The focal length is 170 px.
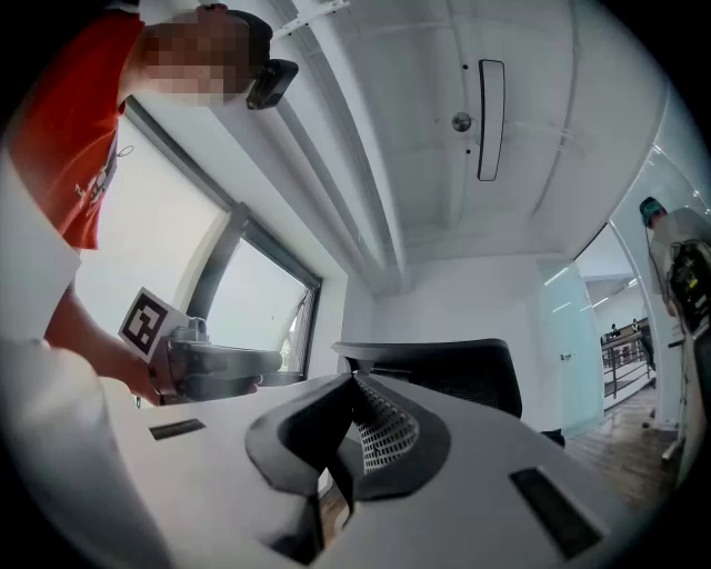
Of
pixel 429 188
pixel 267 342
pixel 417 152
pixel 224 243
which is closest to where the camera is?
pixel 224 243

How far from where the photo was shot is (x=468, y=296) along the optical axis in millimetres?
2143

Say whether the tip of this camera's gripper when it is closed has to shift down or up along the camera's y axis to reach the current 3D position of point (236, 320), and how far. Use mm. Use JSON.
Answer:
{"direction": "down", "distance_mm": 188}

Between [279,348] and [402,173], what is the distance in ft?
9.54

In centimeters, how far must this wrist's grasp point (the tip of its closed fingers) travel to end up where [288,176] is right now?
116.2

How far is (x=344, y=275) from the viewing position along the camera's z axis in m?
1.58

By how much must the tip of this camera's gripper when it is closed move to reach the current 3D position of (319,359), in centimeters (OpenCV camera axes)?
(-31.0, 60.9, 127.9)

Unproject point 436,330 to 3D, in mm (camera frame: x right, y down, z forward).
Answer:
(1091, 629, 2105)

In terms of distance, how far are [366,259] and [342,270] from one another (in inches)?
15.03

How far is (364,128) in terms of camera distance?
68.0 centimetres

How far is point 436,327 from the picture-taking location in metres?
2.13

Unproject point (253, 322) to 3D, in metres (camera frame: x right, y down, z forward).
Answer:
(-0.735, 0.280, 1.092)

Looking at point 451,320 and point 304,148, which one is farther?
point 451,320

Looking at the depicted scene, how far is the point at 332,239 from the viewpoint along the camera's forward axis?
4.529 feet

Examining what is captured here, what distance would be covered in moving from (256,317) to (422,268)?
238.4 cm

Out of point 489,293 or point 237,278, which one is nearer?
point 237,278

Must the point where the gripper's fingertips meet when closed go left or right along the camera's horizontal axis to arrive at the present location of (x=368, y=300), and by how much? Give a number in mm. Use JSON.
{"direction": "right", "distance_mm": 182}

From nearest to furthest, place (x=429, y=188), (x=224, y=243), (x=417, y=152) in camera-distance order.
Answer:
(x=224, y=243), (x=417, y=152), (x=429, y=188)

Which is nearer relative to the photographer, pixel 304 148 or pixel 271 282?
pixel 304 148

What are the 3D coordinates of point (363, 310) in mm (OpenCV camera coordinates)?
(102, 325, 2040)

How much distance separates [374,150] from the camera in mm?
772

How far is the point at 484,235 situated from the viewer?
243.0 centimetres

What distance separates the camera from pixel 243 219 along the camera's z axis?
3.030 feet

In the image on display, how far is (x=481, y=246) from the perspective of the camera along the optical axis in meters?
2.38

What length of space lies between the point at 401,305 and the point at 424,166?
2.19 m

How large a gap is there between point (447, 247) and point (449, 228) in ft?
1.55

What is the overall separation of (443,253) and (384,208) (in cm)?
189.9
